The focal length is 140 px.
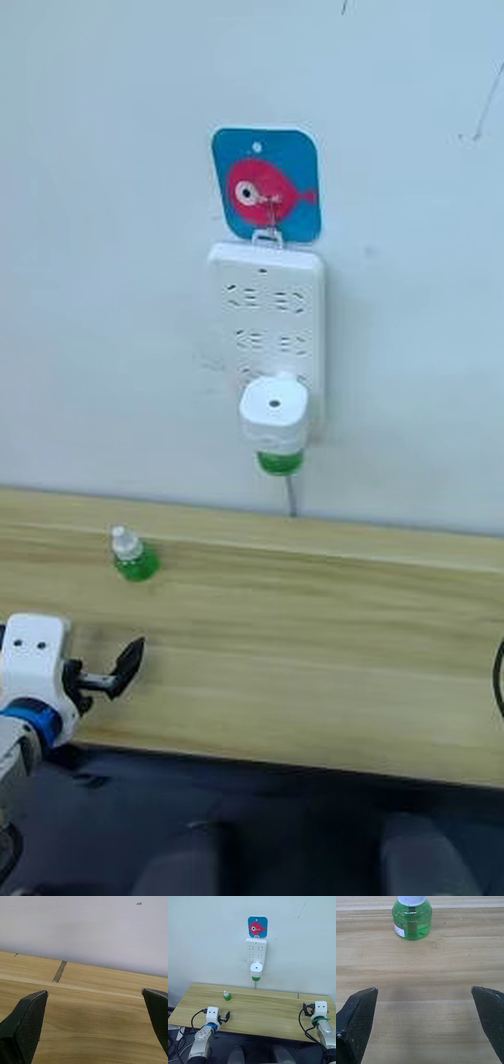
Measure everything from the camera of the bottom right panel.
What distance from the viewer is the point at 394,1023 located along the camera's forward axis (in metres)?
0.117

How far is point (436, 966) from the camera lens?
0.467 ft

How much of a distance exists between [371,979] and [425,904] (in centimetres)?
9.1

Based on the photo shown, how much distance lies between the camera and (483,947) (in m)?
0.154

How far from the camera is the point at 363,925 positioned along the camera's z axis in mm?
171

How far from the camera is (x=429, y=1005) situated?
0.404ft

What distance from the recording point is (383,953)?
0.491ft

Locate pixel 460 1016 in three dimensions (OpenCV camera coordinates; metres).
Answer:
(0.033, 0.030, 0.118)

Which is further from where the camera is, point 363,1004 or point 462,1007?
point 462,1007

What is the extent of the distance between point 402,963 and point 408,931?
0.120 feet

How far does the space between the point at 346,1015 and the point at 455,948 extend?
12.7 centimetres

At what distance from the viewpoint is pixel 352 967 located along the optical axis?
14.1 centimetres

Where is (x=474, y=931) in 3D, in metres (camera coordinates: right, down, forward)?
(0.064, -0.057, 0.166)

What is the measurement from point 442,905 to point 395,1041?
179 mm

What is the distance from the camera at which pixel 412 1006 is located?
4.84 inches

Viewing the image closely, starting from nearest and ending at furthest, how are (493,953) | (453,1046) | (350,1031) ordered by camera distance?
(350,1031), (453,1046), (493,953)

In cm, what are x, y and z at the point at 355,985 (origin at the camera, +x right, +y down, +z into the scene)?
(-6.2, 0.5, 13.1)

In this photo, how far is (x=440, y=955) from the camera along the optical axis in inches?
5.87

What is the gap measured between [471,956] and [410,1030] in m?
0.096

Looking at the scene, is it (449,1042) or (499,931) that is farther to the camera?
(499,931)

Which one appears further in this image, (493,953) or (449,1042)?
(493,953)

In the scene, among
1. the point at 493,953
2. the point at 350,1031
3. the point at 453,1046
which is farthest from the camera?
the point at 493,953

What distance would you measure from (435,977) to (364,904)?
0.152 m
